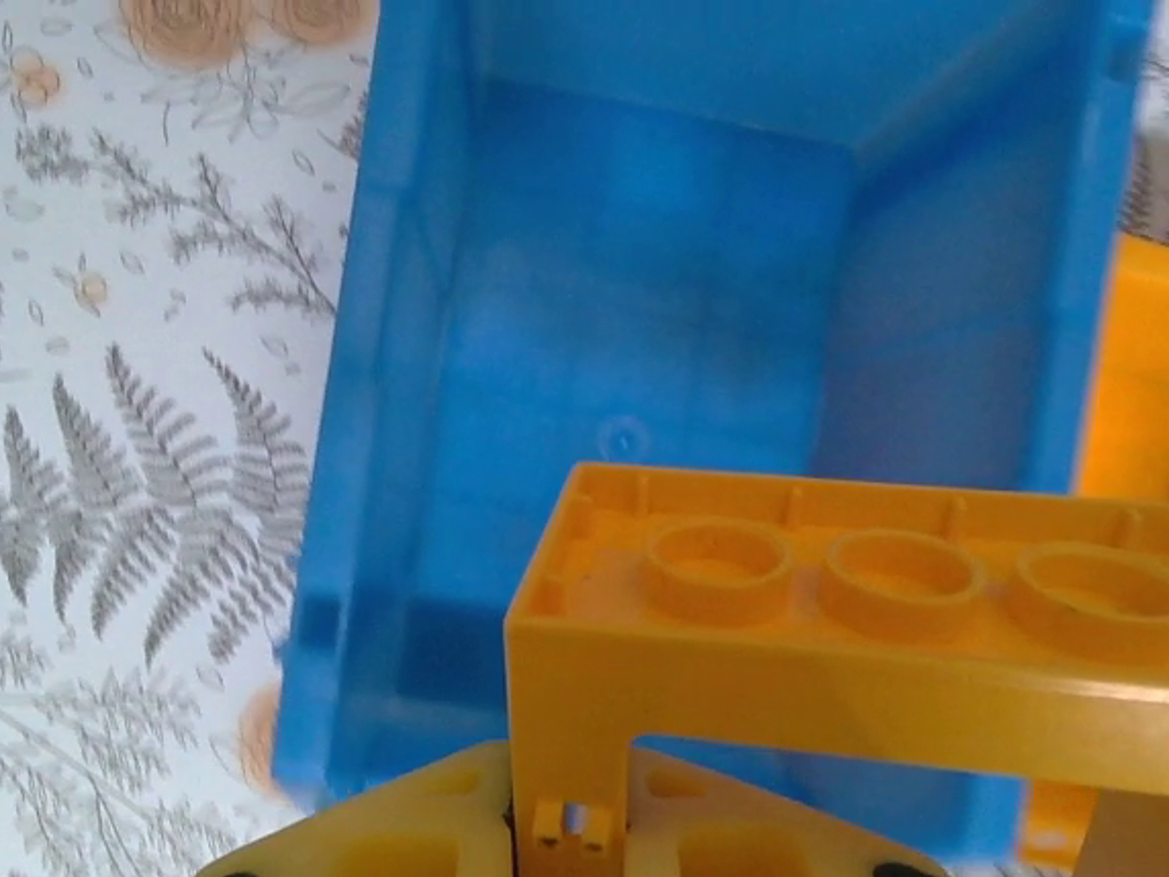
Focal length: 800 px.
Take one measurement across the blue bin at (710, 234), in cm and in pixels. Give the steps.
Actual span ≈ 14.8 cm
Opposite edges: (335, 341), (1074, 455)
Apparent span = √((1074 − 335)² + (455 − 341)²) = 748 px
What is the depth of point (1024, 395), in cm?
16.3
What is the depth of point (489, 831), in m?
0.070
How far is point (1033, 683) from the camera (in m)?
0.057
